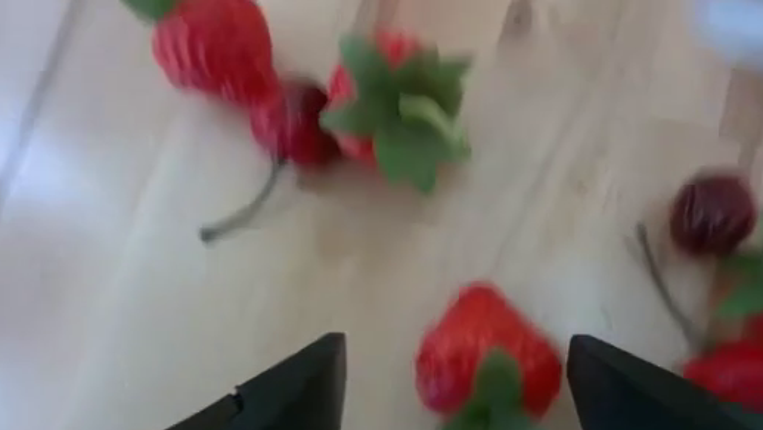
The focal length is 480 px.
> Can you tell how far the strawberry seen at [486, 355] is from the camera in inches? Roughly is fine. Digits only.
4
